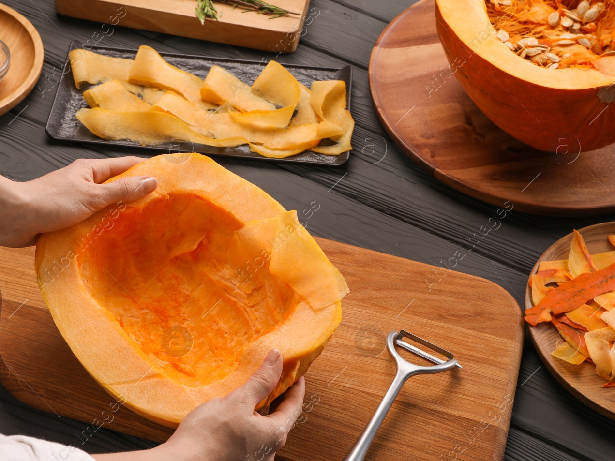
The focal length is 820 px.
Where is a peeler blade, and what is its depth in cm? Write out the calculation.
Pixel: (420, 350)
Edges: (397, 336), (461, 365)
Span in pixels = √((461 - 397)² + (365 - 336)²) = 70 px
Real span ≈ 5.7 cm
Depth = focal length × real span / span in pixels = 820 × 5.7 / 70 = 66.8 cm
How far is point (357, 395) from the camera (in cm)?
66.8
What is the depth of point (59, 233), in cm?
62.7
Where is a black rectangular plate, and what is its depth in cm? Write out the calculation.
Pixel: (199, 68)
Edges: (52, 105), (347, 108)
Span in pixels = √((347 - 52)² + (108 - 105)²) = 295 px
Real span ≈ 29.8 cm
Depth = focal length × real span / span in pixels = 820 × 29.8 / 295 = 82.8 cm
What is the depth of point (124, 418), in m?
0.651
